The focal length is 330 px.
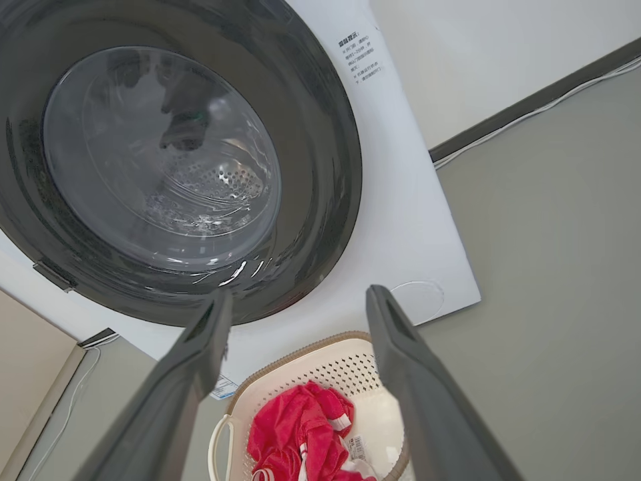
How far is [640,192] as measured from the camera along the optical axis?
0.564 metres

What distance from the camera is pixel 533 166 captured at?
72.4cm

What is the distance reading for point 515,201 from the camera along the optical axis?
0.688 meters

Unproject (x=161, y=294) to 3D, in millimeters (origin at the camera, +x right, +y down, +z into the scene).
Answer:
(-242, 84, 483)

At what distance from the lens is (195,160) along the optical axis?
0.427 m

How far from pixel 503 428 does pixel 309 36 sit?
1.702 feet

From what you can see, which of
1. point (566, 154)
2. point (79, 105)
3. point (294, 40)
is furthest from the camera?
point (566, 154)

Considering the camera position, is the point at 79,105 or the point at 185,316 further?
the point at 185,316

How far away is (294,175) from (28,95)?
0.992 feet

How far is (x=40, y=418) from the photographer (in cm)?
112.8

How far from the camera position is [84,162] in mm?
403

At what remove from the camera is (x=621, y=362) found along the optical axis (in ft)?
1.406

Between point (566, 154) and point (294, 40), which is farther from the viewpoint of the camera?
point (566, 154)

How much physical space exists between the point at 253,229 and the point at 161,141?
0.544 ft

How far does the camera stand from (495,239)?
25.62 inches

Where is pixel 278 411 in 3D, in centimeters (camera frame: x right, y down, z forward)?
(-6.7, 27.1, 51.7)

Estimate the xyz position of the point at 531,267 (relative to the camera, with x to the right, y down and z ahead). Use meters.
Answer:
(0.352, 0.046, 0.575)

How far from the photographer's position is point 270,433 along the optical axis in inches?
20.03

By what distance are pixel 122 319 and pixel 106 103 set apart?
1.162 ft

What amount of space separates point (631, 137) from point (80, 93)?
906 mm

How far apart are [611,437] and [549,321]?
0.161 meters

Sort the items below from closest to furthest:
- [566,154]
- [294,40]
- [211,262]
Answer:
[294,40] → [211,262] → [566,154]

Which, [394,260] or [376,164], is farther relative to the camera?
[394,260]
